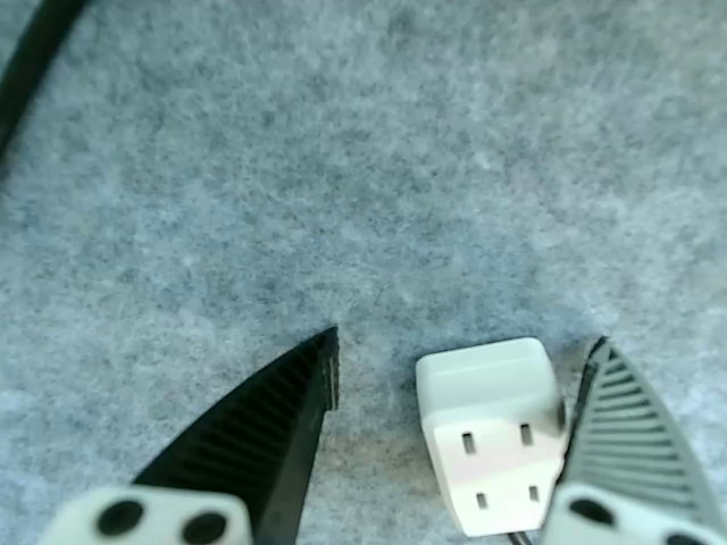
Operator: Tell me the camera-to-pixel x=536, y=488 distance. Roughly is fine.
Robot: roughly 12 centimetres
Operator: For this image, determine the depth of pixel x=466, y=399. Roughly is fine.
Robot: roughly 11 centimetres
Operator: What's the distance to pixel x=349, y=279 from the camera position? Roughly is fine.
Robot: roughly 11 centimetres
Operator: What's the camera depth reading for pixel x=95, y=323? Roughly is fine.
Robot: roughly 12 centimetres
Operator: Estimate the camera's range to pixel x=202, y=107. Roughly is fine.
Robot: roughly 10 centimetres
